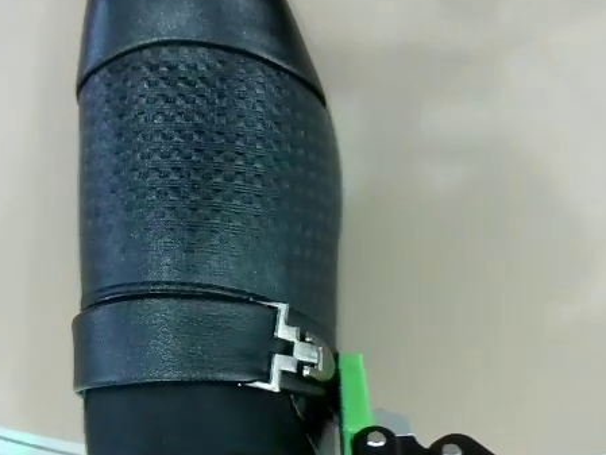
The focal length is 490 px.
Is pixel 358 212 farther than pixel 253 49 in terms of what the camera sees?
Yes

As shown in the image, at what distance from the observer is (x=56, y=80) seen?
0.183 metres

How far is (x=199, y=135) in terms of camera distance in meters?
0.127

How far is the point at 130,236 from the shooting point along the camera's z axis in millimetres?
113

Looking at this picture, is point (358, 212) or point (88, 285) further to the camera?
point (358, 212)

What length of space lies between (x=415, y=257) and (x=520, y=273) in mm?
47

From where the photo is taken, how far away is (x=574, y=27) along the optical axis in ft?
0.547

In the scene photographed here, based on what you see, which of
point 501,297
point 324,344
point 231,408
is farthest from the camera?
point 501,297

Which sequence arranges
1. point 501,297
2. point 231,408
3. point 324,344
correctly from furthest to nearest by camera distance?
point 501,297 > point 324,344 > point 231,408

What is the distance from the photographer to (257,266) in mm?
114

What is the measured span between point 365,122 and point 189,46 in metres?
0.076

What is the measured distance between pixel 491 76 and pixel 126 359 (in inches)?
6.30

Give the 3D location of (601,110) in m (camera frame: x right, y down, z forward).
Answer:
(0.123, -0.050, 0.174)

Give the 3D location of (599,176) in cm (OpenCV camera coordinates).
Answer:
(12.5, -2.3, 18.1)

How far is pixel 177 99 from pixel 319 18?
0.243 feet

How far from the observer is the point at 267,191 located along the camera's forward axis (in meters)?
0.123

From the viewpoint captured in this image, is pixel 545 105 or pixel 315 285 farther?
pixel 545 105

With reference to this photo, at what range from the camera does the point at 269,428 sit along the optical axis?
0.328 feet

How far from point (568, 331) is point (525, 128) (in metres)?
0.095

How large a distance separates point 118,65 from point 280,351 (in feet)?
0.303

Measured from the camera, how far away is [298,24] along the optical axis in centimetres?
17.3

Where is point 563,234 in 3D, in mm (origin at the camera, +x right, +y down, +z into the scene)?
(110, 2, 188)

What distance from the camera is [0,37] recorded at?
0.178 metres
